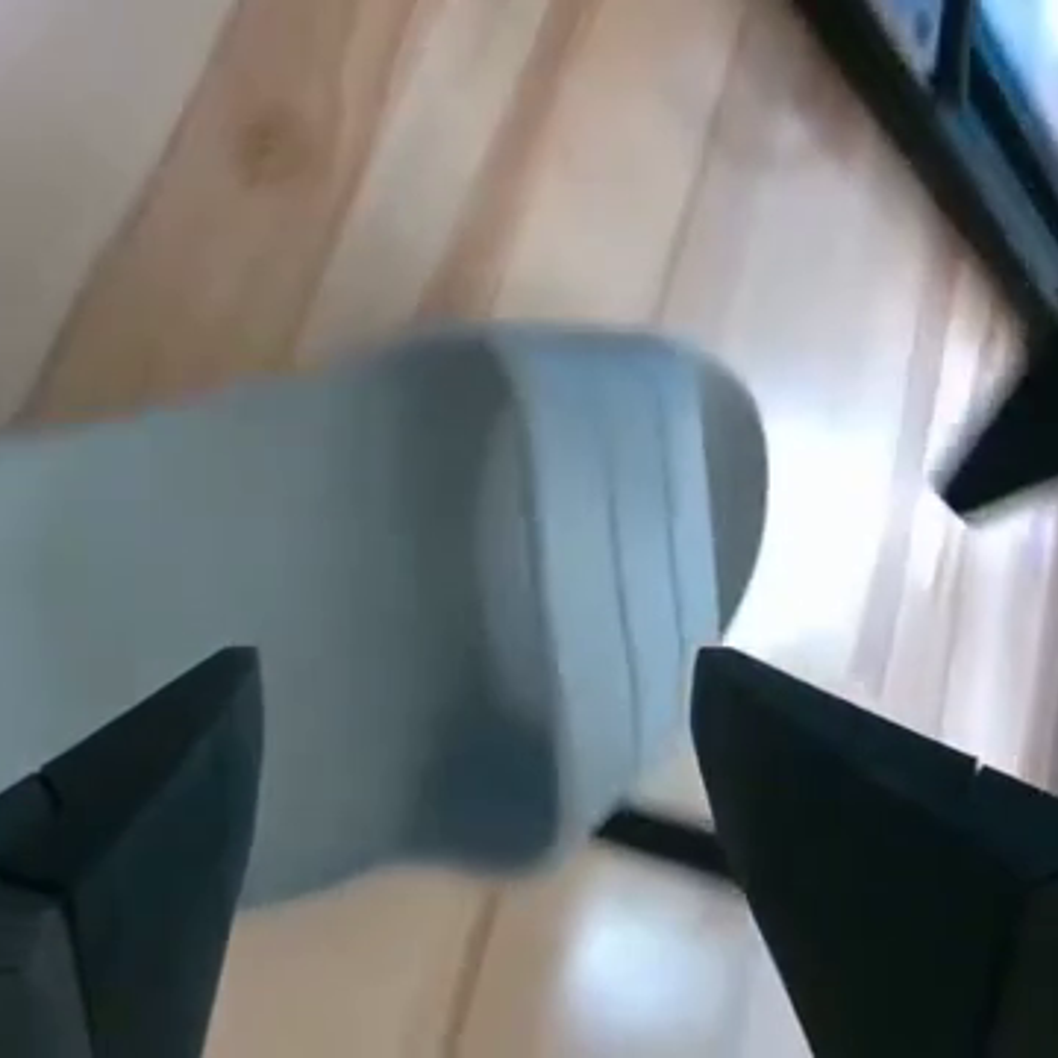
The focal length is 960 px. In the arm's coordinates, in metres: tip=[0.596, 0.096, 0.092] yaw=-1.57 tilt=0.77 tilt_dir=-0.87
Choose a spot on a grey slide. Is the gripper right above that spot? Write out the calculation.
Grey slide: at (213, 589)
Going straight down, the gripper lands at: (193, 668)
Error right in the picture ≈ 0.004 m
Error up in the picture ≈ 0.014 m
Picture right, in the arm's axes = (cos(yaw), sin(yaw)) = (cos(-1.57), sin(-1.57)) = (0.001, -1.000)
Picture up, in the arm's axes = (-sin(yaw), cos(yaw)) = (1.000, 0.001)
Move = error right × picture right + error up × picture up = 0.004 × (0.001, -1.000) + 0.014 × (1.000, 0.001) = (0.014, -0.004) m
Target = tip + move = (0.596, 0.096) + (0.014, -0.004) = (0.610, 0.092) m
Distance to move = √(0.014² + (-0.004)²) = 0.015 m
Lined up (within 0.02 m)? 0.015 < 0.02, so yes
